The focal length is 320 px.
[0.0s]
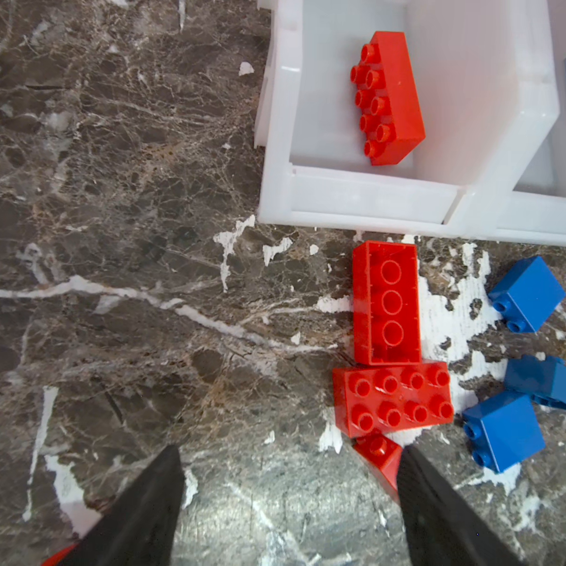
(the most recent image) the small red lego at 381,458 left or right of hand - Right.
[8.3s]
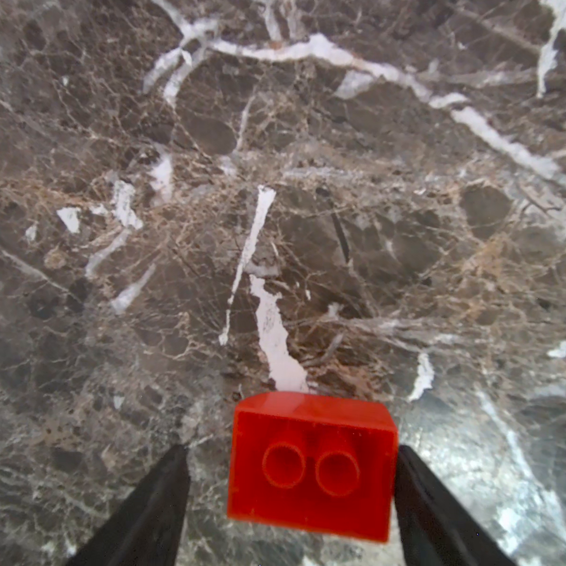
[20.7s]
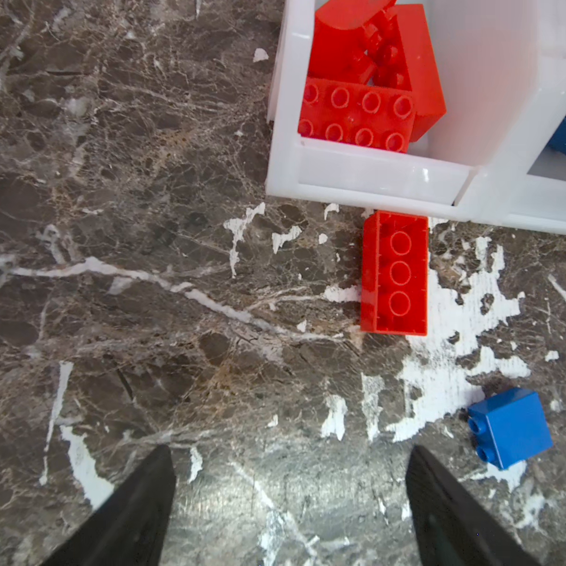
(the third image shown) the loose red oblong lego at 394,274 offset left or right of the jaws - 0.064 metres right.
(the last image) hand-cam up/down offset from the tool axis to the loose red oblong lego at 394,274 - 0.009 metres up.
